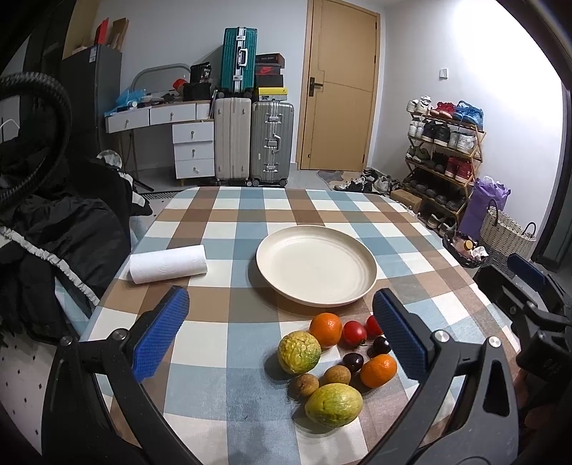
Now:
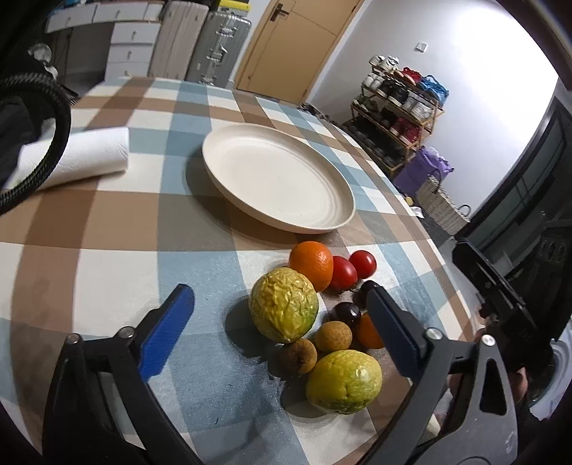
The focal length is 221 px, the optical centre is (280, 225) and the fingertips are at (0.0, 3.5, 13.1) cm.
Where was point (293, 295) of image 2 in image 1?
[296, 345]
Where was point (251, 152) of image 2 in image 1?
[295, 248]
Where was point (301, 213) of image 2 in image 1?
[331, 292]
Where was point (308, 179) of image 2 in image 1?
[343, 260]
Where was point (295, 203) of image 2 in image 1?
[327, 284]
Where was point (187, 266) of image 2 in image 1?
[245, 332]
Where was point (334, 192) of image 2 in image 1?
[366, 268]
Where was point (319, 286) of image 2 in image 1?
[327, 342]
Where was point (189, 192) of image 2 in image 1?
[250, 285]
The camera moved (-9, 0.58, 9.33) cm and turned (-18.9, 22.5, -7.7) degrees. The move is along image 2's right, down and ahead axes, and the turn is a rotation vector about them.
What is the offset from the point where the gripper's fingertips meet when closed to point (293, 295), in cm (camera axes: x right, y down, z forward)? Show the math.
Same point in image 1: (296, 345)
Lens distortion: large, but it mostly cancels out here
With the camera's turn undone = (296, 345) rotated by (18.9, -22.5, 7.7) degrees = (198, 261)
Shift in x = 198 - 293 = -95 px
Pixels from centre = 198 - 280 = -82 px
Depth = (focal length * move right - pixels from centre * move ahead) / shift = (221 * (-9) - (-82) * 9.33) / (-95) = (-1989 - (-765.06)) / (-95) = -1223.94 / (-95) = 12.9 cm
Right of the camera: about 0.8 cm
Down from the camera: about 4.2 cm
Offset = (right, down, depth) - fingertips = (0.8, 4.2, 12.9) - (0.0, 3.5, 13.1) = (0.8, 0.7, -0.2) cm
Would the fingertips close on that exact spot? yes
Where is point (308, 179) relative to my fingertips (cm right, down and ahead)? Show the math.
Same point in image 1: (343, 260)
Lens distortion: small
With the camera's turn undone = (343, 260) rotated by (18.9, -22.5, 7.7) degrees = (254, 188)
Shift in x = 254 - 308 = -54 px
Pixels from centre = 254 - 280 = -26 px
Depth = (focal length * move right - pixels from centre * move ahead) / shift = (221 * (-9) - (-26) * 9.33) / (-54) = (-1989 - (-242.58)) / (-54) = -1746.42 / (-54) = 32.3 cm
Right of the camera: about 4.2 cm
Down from the camera: about -7.0 cm
Offset = (right, down, depth) - fingertips = (4.2, -7.0, 32.3) - (0.0, 3.5, 13.1) = (4.2, -10.5, 19.2) cm
Would the fingertips close on that exact spot? no
